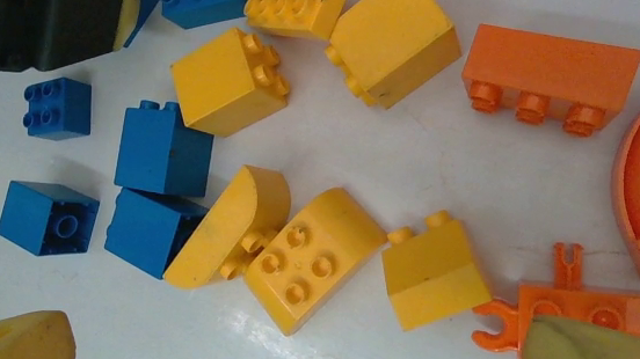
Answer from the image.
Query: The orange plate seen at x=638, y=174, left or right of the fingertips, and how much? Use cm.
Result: right: 11.0
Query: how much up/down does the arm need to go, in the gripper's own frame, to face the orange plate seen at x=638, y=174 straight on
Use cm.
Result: up: 0.6
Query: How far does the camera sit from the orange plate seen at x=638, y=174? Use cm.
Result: 14.7
